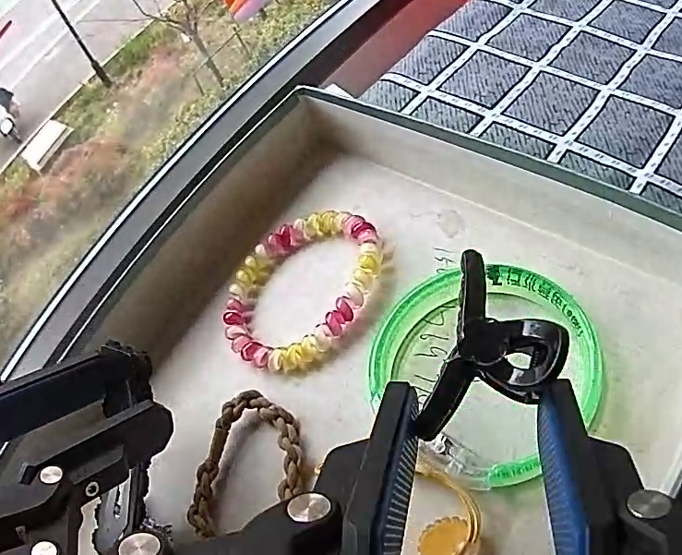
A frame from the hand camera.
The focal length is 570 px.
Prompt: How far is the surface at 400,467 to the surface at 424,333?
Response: About 0.108 meters

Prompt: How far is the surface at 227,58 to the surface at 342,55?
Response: About 0.228 meters

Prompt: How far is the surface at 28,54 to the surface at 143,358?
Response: About 0.732 meters

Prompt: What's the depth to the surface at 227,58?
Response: About 0.956 meters

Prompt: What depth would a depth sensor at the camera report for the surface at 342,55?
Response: About 1.041 meters

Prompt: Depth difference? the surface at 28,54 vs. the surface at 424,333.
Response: About 0.504 meters

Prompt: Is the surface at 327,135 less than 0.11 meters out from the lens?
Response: No

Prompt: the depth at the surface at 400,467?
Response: About 0.096 meters

